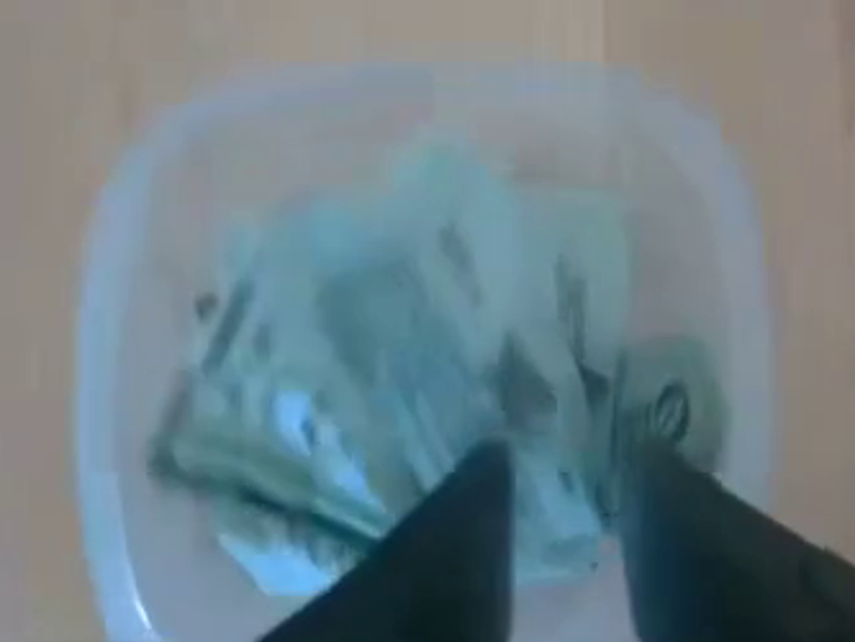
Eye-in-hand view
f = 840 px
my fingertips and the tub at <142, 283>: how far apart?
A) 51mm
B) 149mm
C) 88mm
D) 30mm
C
